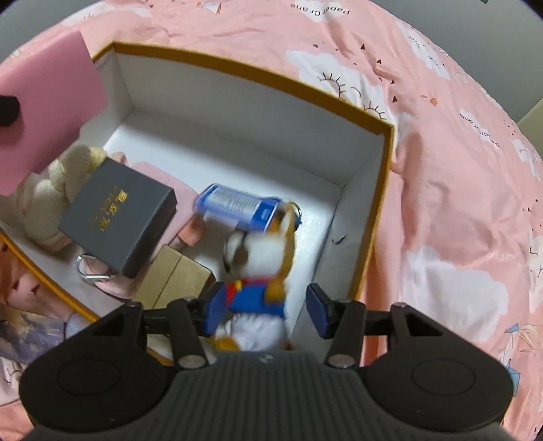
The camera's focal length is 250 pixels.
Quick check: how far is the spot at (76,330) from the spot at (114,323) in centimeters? ~20.4 cm
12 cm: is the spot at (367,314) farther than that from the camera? no
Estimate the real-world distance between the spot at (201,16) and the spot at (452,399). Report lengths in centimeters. ~62.7 cm
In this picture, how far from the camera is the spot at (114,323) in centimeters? ~7.1 cm
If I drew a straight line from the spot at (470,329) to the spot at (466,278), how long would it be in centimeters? ~6.4 cm
